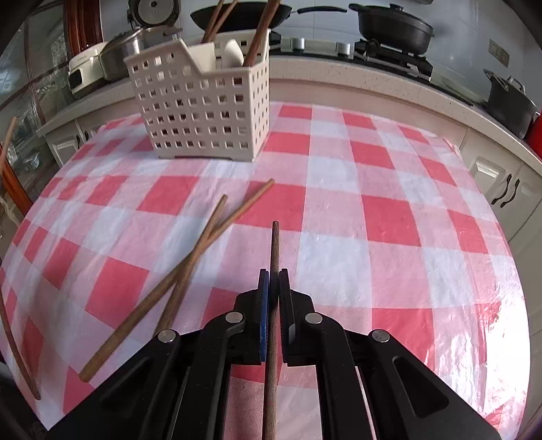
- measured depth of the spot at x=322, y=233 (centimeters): 17.1
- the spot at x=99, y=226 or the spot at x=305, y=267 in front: spot at x=305, y=267
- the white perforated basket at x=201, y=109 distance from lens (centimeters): 19.3
